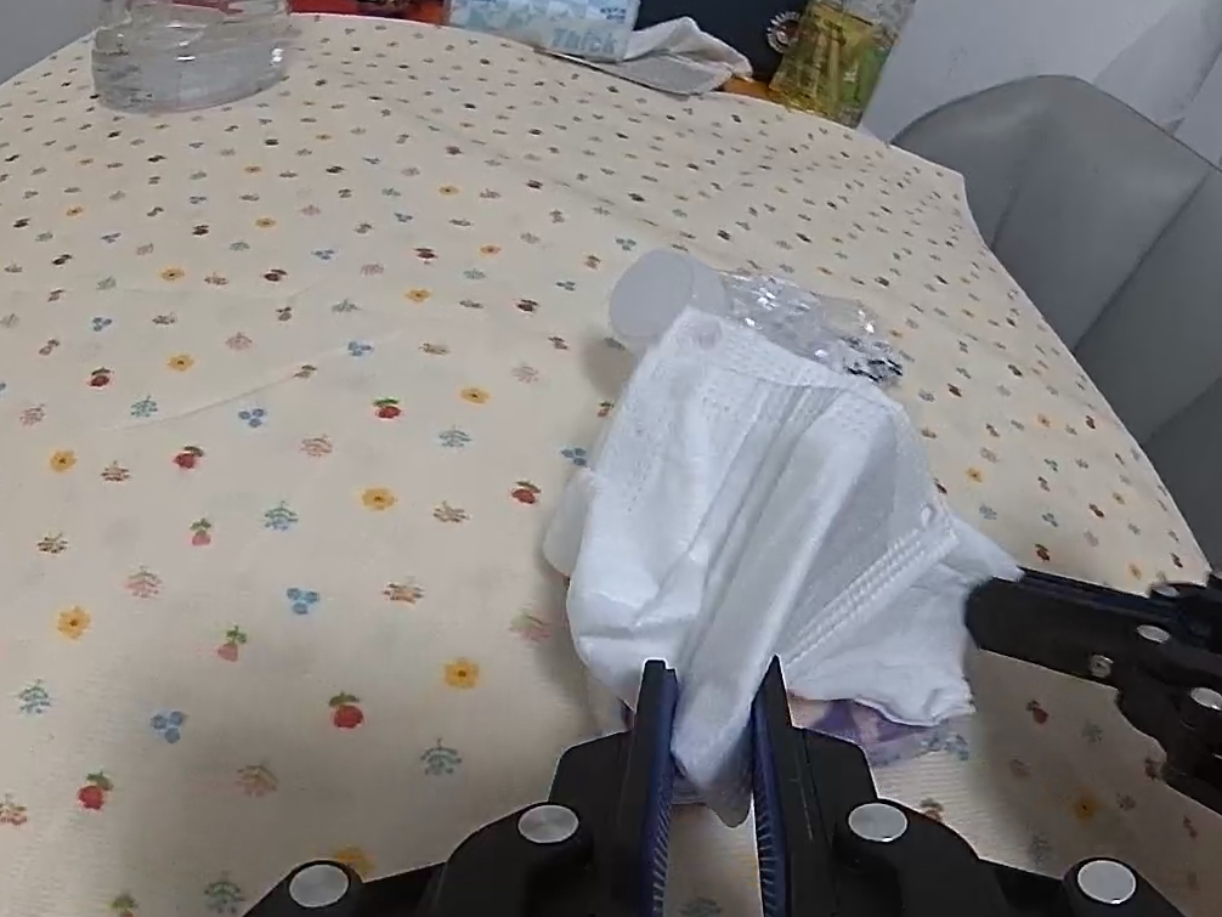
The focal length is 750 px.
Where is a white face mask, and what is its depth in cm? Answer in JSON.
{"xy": [757, 508], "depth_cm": 13.1}
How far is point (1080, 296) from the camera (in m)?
0.61
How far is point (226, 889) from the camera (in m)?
0.10
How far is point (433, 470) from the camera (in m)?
0.18
